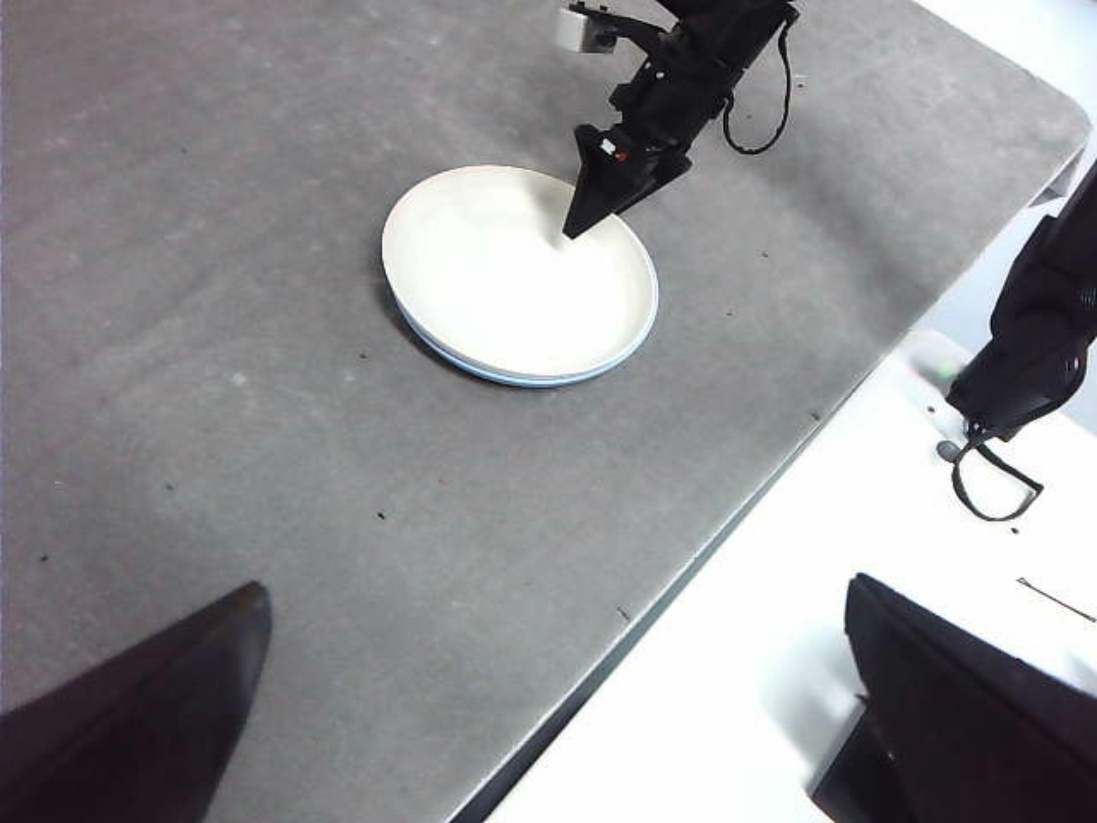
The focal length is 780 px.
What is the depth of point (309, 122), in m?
0.654
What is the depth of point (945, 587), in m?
0.512
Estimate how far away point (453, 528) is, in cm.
47.9
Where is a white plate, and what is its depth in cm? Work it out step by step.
Location: (523, 304)
Endpoints: (401, 200), (629, 352)
Size in the image = sqrt((629 - 401)^2 + (352 - 200)^2) = 274 px
Actual size: about 20.5 cm
Distance from the camera = focal length * actual size / size in the image = 780 * 20.5 / 274 = 58.4 cm
